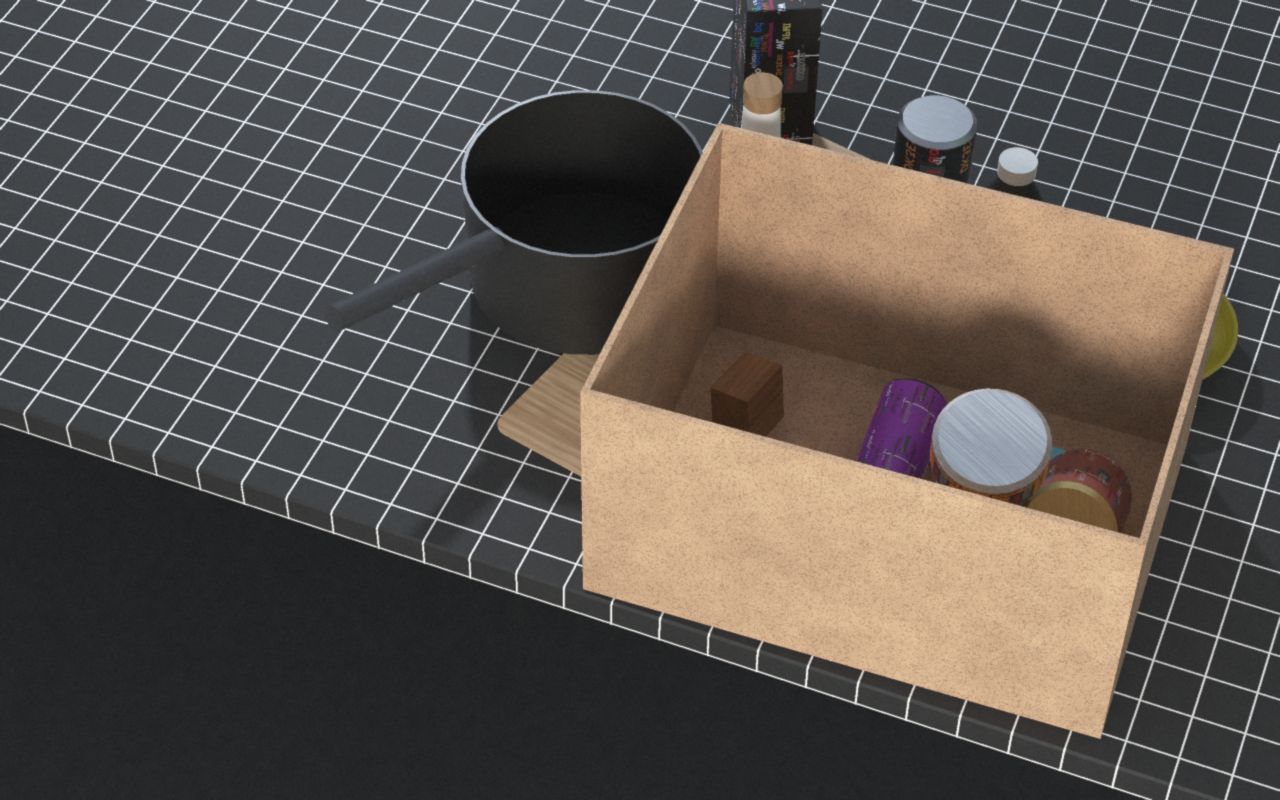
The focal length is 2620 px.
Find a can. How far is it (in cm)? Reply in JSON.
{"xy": [991, 445], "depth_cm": 186.4}
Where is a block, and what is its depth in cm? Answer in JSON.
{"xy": [749, 395], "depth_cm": 201.4}
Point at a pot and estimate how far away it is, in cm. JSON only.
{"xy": [559, 203], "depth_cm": 226.8}
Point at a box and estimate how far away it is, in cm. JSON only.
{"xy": [780, 53], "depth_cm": 221.6}
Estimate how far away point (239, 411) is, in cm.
211.0
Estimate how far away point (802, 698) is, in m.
2.70
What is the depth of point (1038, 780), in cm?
263.0
